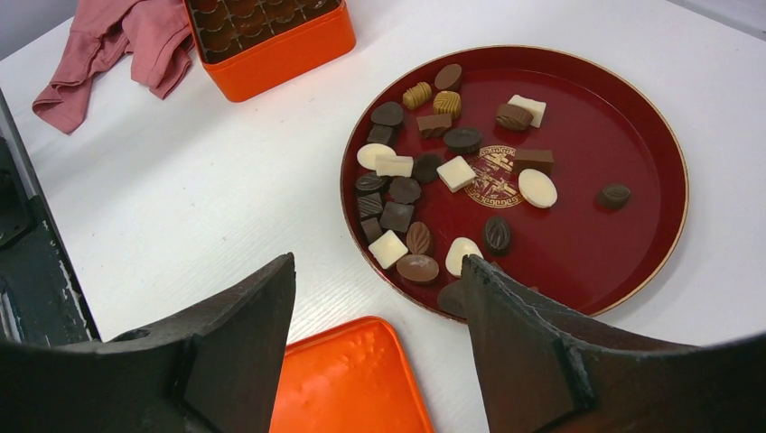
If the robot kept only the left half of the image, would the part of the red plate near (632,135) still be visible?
no
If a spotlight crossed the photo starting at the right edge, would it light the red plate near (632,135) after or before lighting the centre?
before
